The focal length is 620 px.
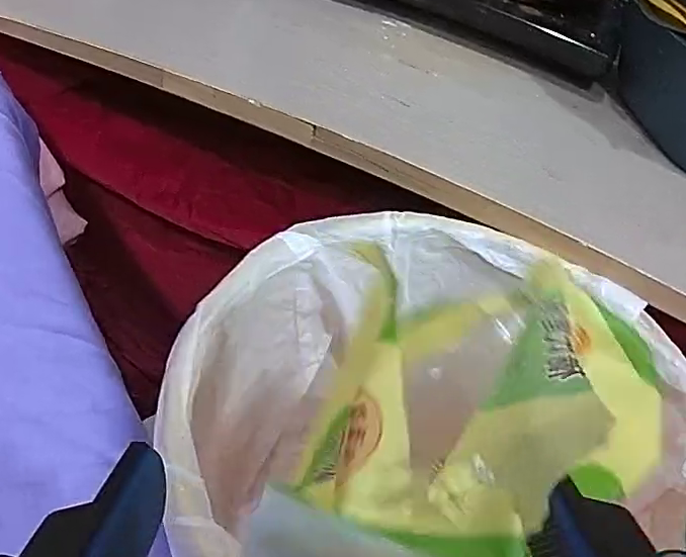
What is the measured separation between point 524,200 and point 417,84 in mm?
134

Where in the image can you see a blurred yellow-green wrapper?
(433, 485)

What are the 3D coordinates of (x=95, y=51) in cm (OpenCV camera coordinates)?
(-17.4, -16.1, 39.5)

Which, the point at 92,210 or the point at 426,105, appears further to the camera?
the point at 92,210

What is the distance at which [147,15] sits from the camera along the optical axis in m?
0.44

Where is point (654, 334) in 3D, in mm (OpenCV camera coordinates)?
(160, 28, 291)

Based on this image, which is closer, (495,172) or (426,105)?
(495,172)

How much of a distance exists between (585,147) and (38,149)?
0.39 meters

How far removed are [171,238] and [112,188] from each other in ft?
0.23

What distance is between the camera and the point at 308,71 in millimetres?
405

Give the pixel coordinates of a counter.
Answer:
(433, 101)

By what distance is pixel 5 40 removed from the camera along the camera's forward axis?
500mm

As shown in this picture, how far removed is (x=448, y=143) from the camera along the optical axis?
0.37 metres

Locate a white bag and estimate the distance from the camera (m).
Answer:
(230, 353), 0.267 m

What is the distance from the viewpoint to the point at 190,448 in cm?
21.0

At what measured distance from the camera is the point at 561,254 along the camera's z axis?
0.33 metres

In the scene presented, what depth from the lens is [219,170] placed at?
0.50 metres

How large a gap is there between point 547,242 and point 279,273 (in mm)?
146

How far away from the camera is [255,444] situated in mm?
324

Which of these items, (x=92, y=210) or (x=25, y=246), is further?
(x=92, y=210)
